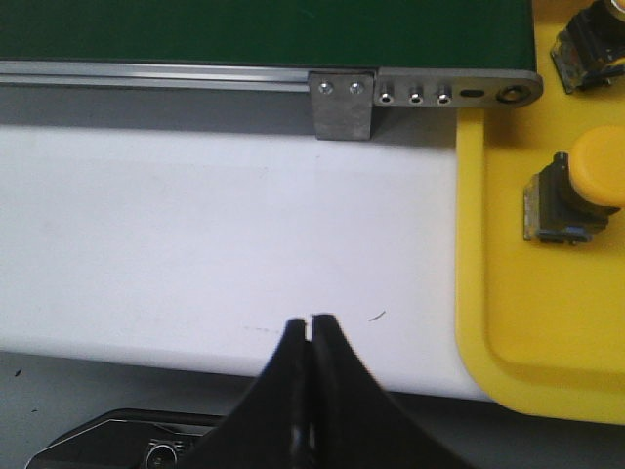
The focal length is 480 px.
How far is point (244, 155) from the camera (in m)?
0.305
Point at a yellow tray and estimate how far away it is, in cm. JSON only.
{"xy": [541, 307], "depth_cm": 26.1}
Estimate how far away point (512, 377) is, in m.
0.228
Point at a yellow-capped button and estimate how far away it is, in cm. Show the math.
Position in the image: (598, 153)
Opposite edges: (596, 128), (596, 203)
Apparent span = 203 − 128 = 75 px
Actual span ≈ 3.4 cm
Distance = focal length × actual span ÷ apparent span = 480 × 3.4 ÷ 75 = 21.8 cm
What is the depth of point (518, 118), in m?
0.298
